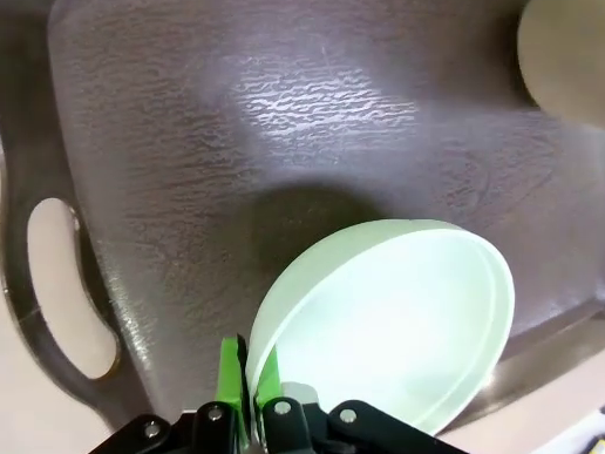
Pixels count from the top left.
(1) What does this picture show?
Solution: A gripper with bright green fingertips is holding the rim of a pale green bowl above a dark brown tray.
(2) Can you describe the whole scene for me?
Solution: A black gripper with green fingertips pinches the edge of a pale green bowl, which is tilted so its inside is visible. Below it is a glossy dark brown tray with a handle opening on the left. Part of a rounded beige object shows in the upper right corner.
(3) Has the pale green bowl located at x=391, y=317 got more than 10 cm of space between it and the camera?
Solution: Yes
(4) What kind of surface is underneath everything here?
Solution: It's a shiny, textured dark brown tray with a handle cutout, resting on a pale surface.
